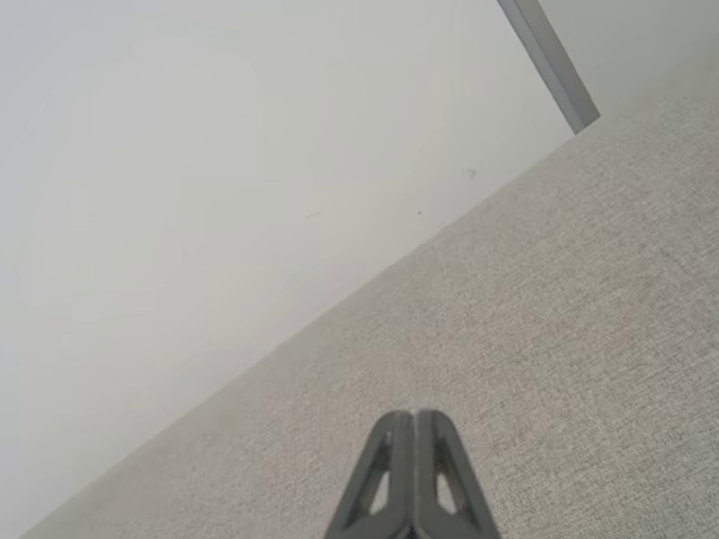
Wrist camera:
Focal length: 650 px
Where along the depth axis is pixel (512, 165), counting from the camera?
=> 0.622 m
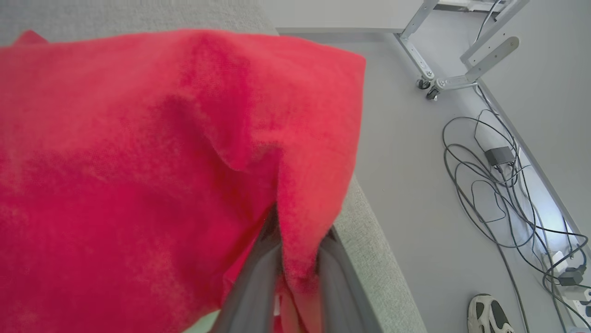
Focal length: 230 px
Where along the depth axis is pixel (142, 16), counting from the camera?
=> 0.187 m
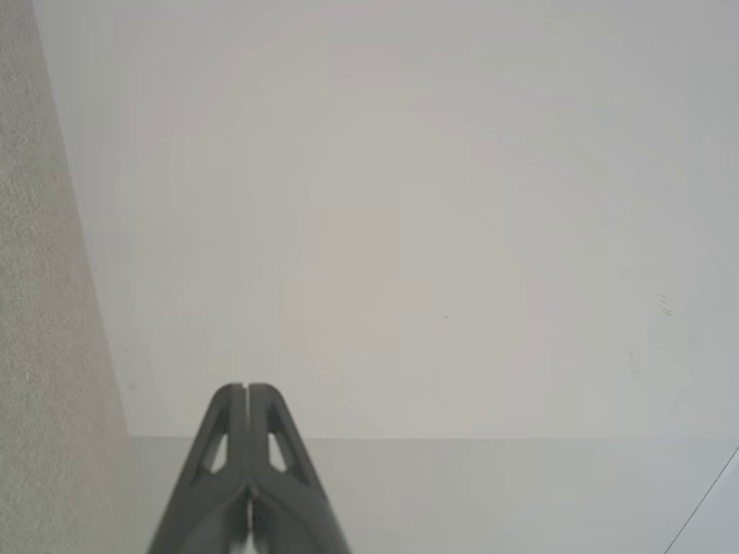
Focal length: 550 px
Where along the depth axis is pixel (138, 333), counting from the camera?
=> 0.647 m
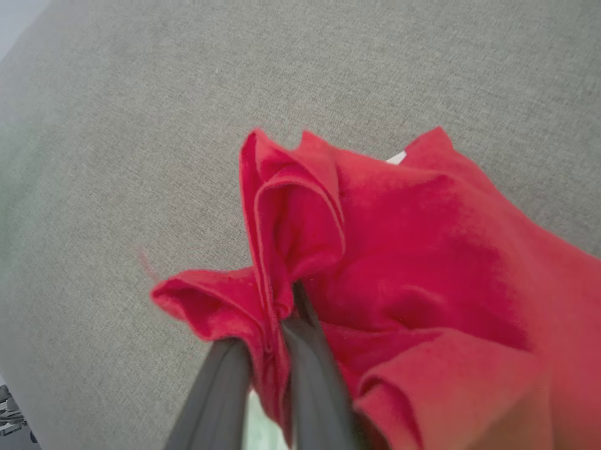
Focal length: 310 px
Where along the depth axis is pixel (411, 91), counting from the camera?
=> 0.182 m
